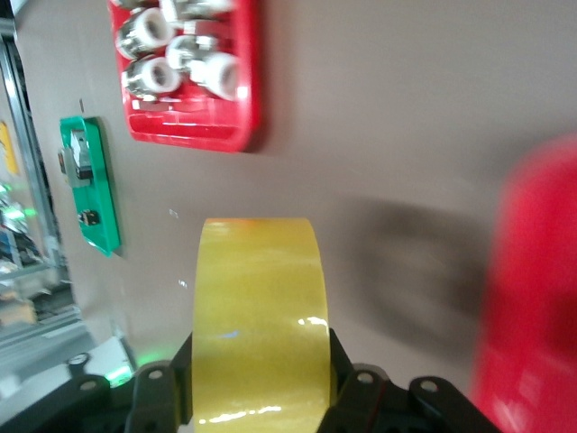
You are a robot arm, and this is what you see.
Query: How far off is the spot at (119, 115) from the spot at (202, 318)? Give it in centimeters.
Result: I get 66.3 centimeters.
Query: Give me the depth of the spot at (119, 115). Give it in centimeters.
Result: 66.3 centimeters or so.
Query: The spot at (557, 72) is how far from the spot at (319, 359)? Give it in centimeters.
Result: Estimated: 18.8 centimeters.
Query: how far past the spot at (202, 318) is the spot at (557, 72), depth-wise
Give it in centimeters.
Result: Roughly 6.1 centimeters farther from the camera.
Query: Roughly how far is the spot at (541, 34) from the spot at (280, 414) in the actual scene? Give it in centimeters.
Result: Looks like 22.1 centimeters.
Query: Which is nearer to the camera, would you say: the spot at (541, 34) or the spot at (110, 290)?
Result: The closer one is the spot at (541, 34).
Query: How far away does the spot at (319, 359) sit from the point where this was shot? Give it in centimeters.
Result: 12.0 centimeters or so.
